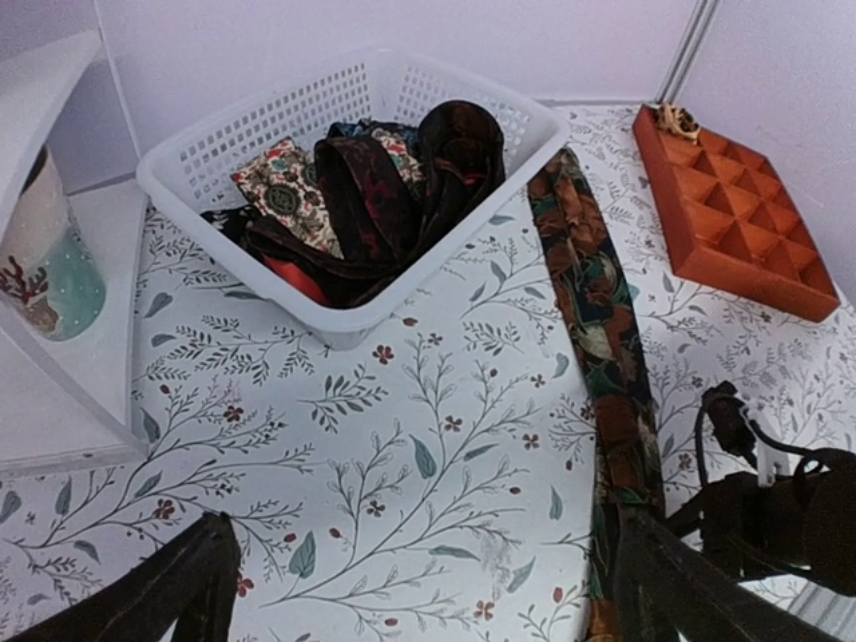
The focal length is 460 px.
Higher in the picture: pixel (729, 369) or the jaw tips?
pixel (729, 369)
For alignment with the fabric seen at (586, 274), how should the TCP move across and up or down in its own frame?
right: 15.5 centimeters, down: 5.9 centimeters
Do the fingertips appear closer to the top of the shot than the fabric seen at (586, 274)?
no
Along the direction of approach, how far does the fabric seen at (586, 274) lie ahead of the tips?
33.3 centimeters
